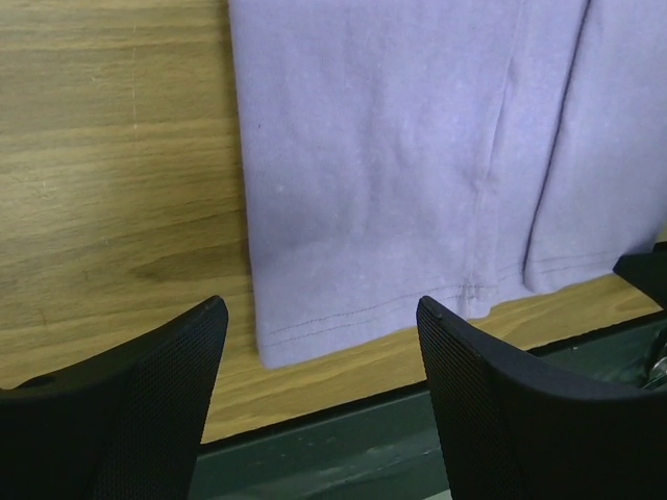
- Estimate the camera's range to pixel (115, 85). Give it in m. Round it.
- 0.13 m
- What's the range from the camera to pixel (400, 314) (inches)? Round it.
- 8 in
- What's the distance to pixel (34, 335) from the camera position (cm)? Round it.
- 16 cm
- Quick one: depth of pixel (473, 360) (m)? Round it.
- 0.09 m
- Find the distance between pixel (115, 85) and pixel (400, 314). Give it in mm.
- 160 mm
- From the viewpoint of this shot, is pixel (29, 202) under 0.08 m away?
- no
